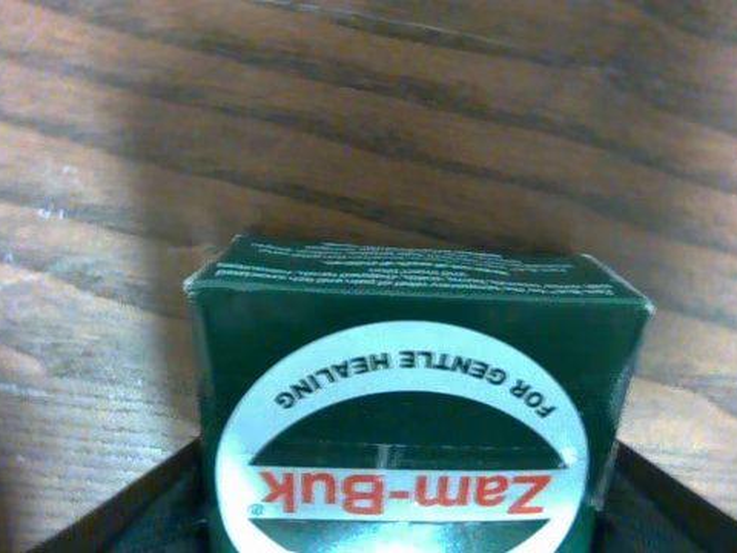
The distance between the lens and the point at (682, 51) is 3.1 inches.
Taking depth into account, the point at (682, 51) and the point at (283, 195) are 2.8 inches apart.
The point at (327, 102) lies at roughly 3.3 inches from the camera.
